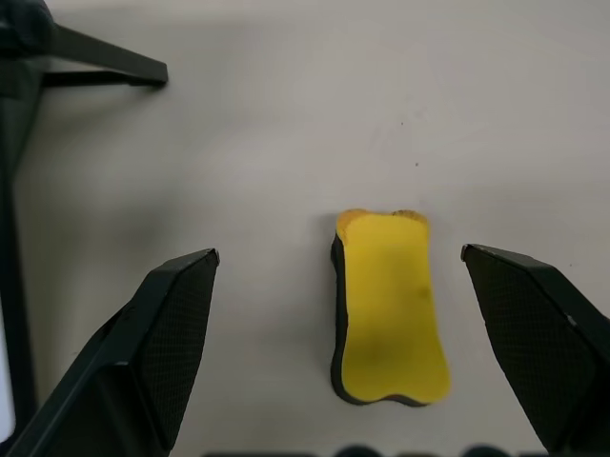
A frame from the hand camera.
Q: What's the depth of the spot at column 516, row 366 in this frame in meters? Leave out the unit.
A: 0.081
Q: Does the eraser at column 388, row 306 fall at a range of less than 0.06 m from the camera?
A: no
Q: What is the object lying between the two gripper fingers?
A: It looks like a yellow eraser or sponge with a dark base.
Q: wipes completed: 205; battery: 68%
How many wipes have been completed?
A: 205 wipes
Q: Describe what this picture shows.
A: A wrist camera looks down at a pale surface, with dark gripper fingers at the lower edges and other dark objects at the left and bottom edges.
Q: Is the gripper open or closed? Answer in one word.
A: Open
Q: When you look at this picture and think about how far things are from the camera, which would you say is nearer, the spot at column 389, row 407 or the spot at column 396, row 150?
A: spot at column 389, row 407
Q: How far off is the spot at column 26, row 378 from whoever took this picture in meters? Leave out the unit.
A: 0.116
